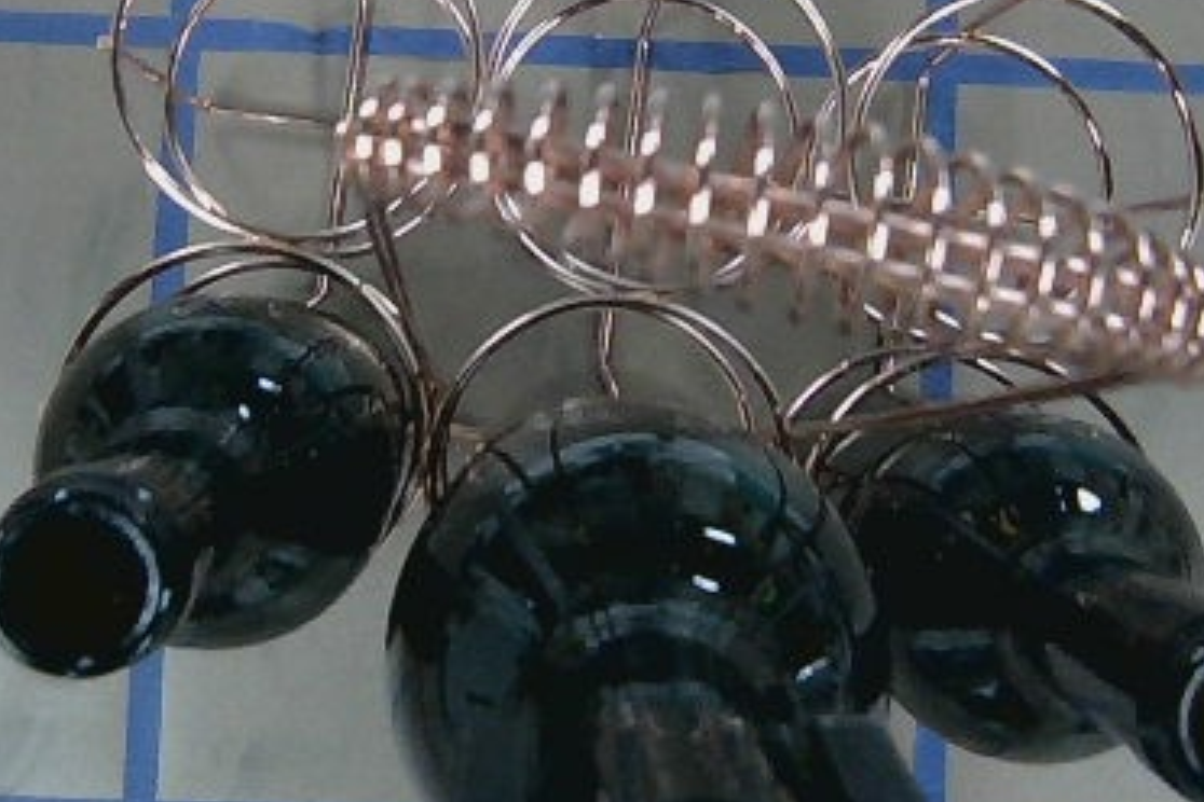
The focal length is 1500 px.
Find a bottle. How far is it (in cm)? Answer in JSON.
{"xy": [224, 438], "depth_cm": 26.3}
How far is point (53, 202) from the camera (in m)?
0.46
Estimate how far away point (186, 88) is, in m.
0.46
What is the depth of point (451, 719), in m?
0.21
